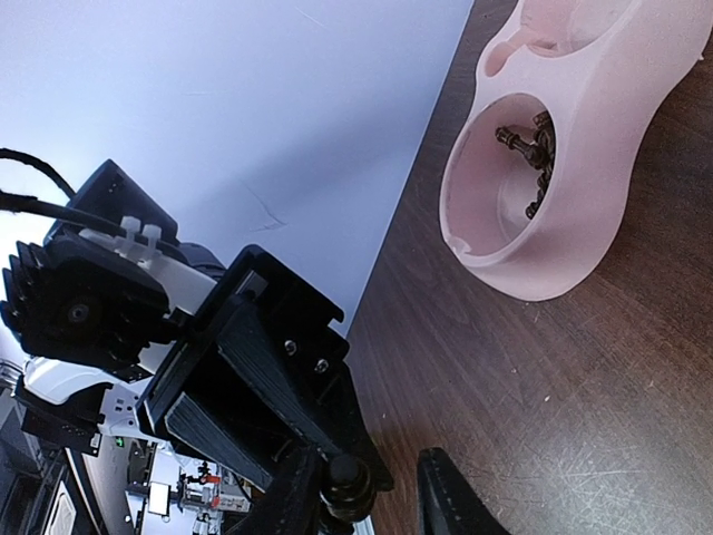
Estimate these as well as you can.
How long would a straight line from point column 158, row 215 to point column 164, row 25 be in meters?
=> 0.413 m
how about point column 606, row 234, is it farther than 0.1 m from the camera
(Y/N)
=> Y
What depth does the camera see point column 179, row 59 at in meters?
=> 0.434 m
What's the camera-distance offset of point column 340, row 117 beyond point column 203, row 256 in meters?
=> 0.286 m
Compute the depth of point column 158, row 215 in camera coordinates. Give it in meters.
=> 0.186 m
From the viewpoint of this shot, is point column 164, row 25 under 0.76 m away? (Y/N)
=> Y
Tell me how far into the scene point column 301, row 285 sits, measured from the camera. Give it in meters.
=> 0.173 m
